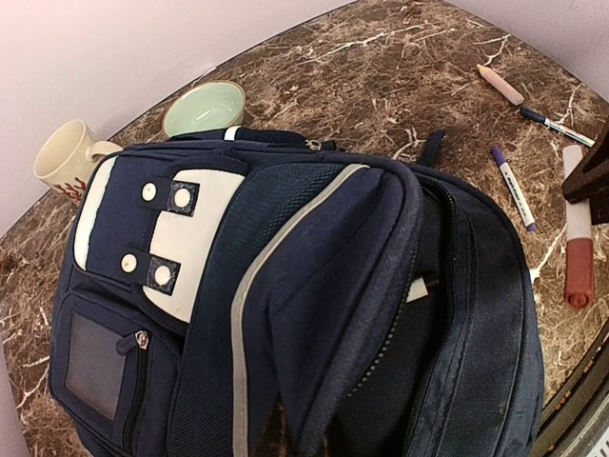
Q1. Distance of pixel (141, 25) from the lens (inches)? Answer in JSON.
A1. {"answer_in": 17.1}

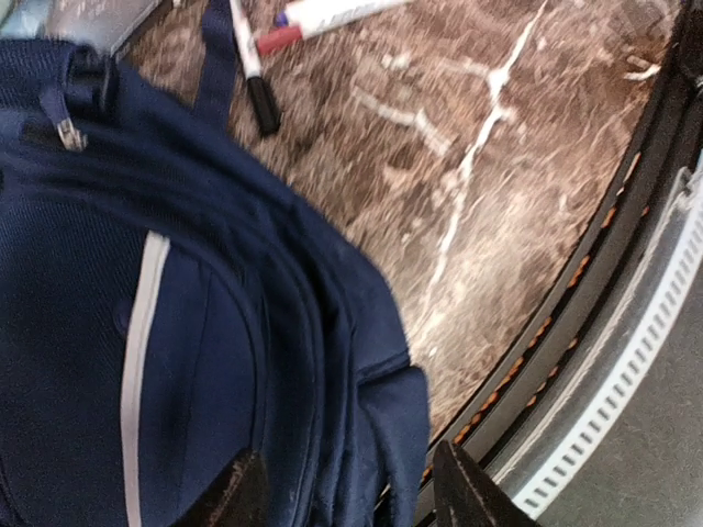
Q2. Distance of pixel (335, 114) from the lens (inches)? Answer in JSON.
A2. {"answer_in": 8.5}

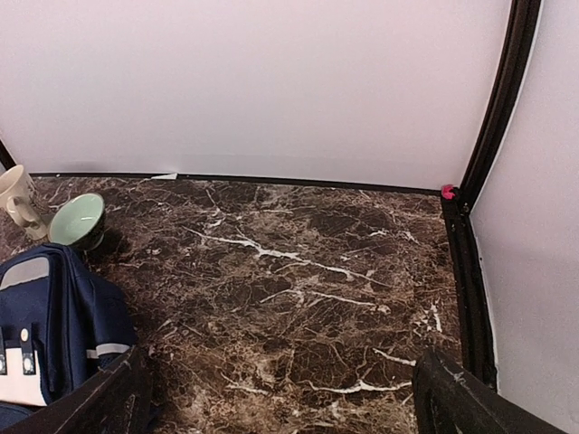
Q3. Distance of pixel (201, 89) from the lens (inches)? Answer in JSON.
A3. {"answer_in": 18.6}

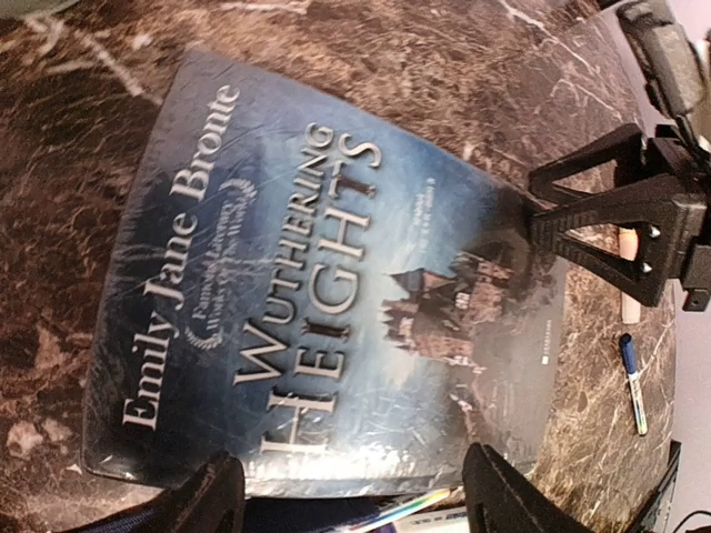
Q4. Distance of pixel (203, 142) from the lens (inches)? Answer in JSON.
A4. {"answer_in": 4.4}

